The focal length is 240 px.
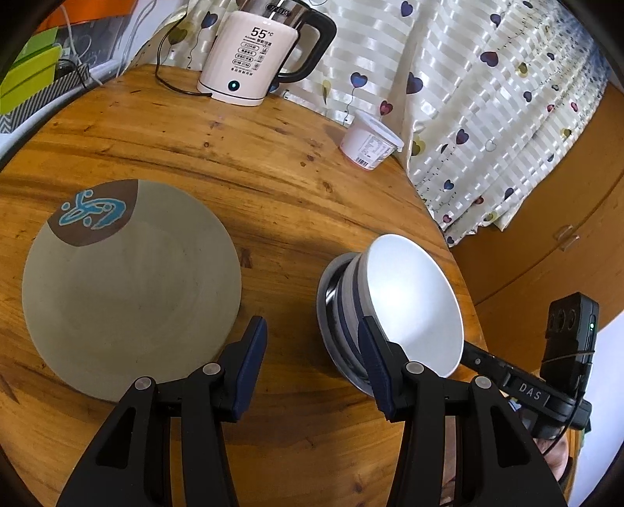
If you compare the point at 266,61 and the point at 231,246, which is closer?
the point at 231,246

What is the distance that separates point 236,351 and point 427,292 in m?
0.166

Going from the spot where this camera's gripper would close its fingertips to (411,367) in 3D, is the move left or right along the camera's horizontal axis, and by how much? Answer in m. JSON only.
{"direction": "right", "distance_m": 0.037}

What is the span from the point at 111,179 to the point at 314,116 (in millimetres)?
498

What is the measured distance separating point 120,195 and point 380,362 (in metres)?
0.191

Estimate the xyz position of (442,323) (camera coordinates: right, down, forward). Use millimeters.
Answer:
(111, 51, 174)

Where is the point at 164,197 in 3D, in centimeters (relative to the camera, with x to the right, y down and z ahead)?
(-10.7, -4.7, 14.8)

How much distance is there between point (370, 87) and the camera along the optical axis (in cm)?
51.7

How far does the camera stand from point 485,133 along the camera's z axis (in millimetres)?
624

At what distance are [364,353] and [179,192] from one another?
16.3 cm

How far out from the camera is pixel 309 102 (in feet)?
1.702

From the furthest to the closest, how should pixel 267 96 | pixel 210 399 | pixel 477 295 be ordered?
pixel 477 295 → pixel 267 96 → pixel 210 399

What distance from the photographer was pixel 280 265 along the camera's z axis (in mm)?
212

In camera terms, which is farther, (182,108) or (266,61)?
(266,61)

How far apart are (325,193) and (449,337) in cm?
23.6

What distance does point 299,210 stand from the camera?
0.267 meters

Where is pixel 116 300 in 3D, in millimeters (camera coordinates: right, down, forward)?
(-114, 23, 105)

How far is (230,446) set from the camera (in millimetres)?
110

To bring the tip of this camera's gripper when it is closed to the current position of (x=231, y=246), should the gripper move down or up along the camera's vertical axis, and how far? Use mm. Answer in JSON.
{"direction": "up", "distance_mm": 45}

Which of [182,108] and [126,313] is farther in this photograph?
[182,108]

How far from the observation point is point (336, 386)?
0.171 metres

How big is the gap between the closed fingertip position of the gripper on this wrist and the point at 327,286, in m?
0.043

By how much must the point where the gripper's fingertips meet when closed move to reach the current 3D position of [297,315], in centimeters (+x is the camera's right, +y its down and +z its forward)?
(-1.0, 0.9, 6.1)

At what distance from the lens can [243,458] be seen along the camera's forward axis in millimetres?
109

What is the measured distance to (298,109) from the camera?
0.490m

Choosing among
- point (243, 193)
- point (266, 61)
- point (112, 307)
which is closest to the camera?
point (112, 307)

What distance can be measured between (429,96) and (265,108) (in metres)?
0.422
